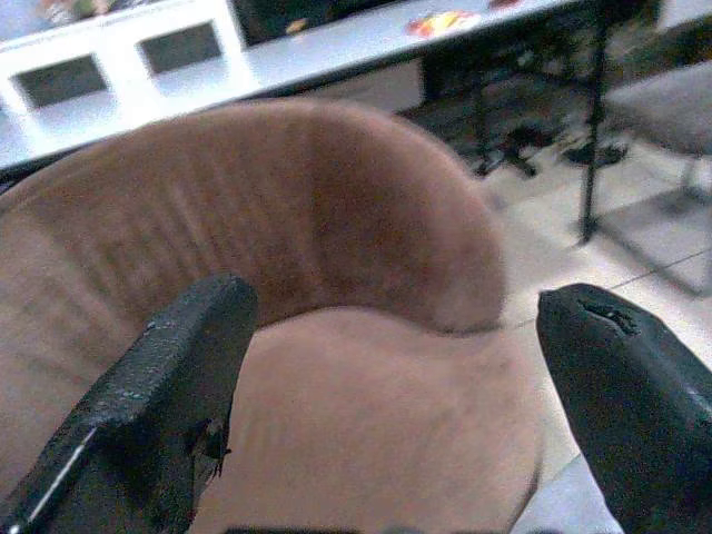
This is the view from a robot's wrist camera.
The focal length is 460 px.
If I'm looking through this camera, how far away is the spot at pixel (3, 368)?
Answer:
585 mm
Calculate the distance from the spot at pixel (7, 105) to the spot at pixel (539, 417).
Answer:
1544 mm
Which sits closer to the camera, the spot at pixel (2, 445) or the spot at pixel (7, 105), in this frame?
Answer:
The spot at pixel (2, 445)
What's the camera's distance to the spot at pixel (315, 405)?
Answer:
628 mm
Which one is less deep in the scene, the spot at pixel (152, 245) or the spot at pixel (539, 417)?
Answer:
The spot at pixel (539, 417)
Tell me how far into the scene the spot at pixel (65, 269) sits, measured from the camera.
Answer:
672 mm
